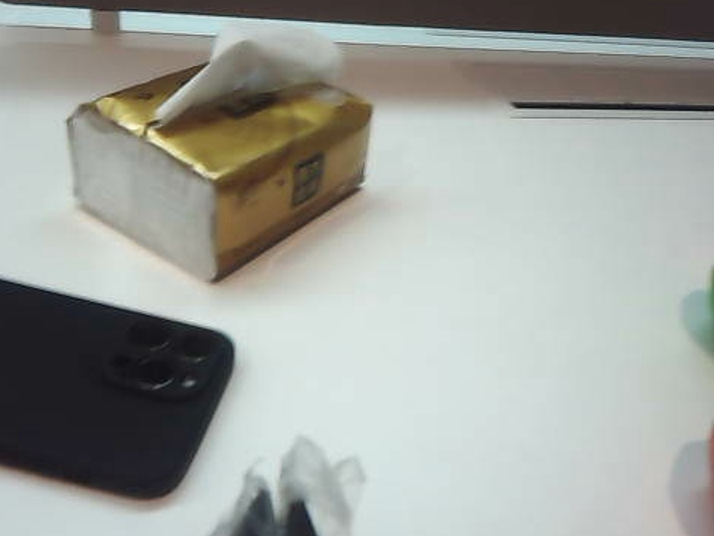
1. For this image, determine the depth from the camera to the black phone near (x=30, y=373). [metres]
It's 0.254 metres away.
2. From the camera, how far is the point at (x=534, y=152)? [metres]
Somewhere near 0.499 metres.
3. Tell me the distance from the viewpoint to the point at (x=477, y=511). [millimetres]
The point at (x=477, y=511) sits about 250 millimetres away.
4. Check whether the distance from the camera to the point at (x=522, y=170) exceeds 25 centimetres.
yes
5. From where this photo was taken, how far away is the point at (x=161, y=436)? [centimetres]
Roughly 24.3 centimetres from the viewpoint.
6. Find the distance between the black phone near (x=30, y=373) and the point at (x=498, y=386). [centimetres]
My estimate is 19.0 centimetres.
